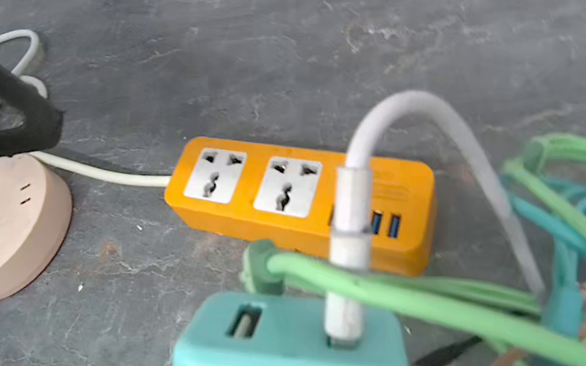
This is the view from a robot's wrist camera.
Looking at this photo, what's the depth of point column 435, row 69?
Around 12.2 in.

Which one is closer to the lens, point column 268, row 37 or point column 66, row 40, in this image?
Point column 268, row 37.

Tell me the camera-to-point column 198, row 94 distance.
Around 14.4 in.

